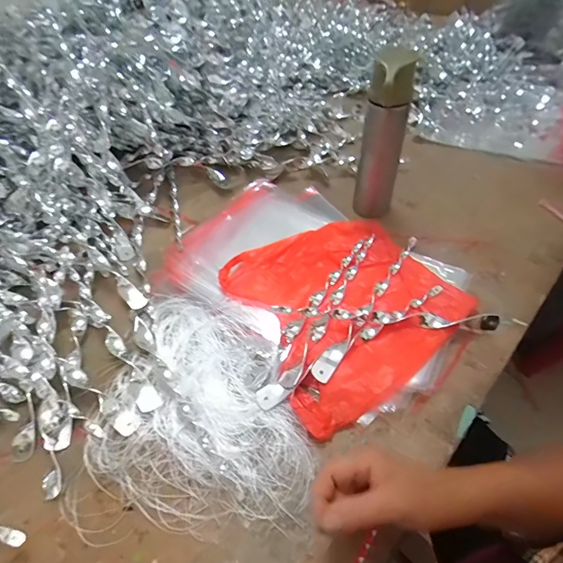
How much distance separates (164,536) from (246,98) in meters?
0.771

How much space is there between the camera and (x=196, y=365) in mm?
467

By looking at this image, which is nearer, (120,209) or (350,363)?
(350,363)

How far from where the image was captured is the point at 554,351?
41.40 inches

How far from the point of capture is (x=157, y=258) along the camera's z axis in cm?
60.0

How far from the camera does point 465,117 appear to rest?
0.857m

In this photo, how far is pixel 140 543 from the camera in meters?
0.353

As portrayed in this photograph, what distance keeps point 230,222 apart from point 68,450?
43.3cm

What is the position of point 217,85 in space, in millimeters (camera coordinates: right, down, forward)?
(-137, -415, 777)

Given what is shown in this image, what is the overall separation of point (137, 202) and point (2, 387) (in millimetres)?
372

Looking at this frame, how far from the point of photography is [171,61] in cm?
70.0

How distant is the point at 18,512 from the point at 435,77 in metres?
1.148

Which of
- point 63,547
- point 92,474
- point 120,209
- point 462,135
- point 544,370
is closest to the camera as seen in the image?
point 63,547

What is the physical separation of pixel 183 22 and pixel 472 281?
0.700m

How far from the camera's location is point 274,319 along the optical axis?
507 mm

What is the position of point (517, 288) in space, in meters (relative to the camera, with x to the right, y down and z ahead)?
(0.339, 0.010, 0.526)

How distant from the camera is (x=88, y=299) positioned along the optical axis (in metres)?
0.522

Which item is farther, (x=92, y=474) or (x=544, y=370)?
(x=544, y=370)

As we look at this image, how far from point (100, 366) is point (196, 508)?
231mm

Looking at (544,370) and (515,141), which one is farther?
(544,370)

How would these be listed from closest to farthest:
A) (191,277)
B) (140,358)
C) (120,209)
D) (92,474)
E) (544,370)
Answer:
(92,474), (140,358), (191,277), (120,209), (544,370)

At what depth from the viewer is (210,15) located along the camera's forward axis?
2.559ft

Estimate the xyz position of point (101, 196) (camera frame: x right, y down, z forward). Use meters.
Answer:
(-0.303, -0.143, 0.616)
